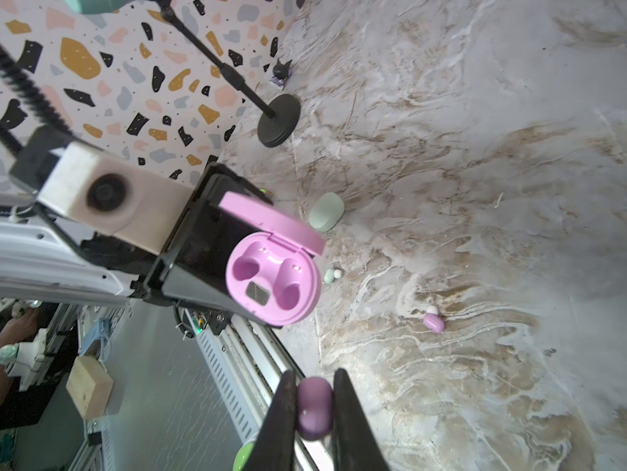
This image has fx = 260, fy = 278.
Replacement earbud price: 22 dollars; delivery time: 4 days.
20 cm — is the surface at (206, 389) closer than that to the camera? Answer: no
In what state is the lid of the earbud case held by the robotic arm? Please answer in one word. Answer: Open
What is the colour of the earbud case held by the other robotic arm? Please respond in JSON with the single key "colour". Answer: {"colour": "pink"}
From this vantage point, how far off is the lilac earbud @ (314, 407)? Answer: approx. 8.1 cm
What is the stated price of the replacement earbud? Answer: The stated price of the replacement earbud is 22 dollars.
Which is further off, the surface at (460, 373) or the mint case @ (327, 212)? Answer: the mint case @ (327, 212)
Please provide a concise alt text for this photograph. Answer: A gripper holds a pinkish-purple earbud while another robotic arm holds an open pink earbud case beside a marble-patterned surface.
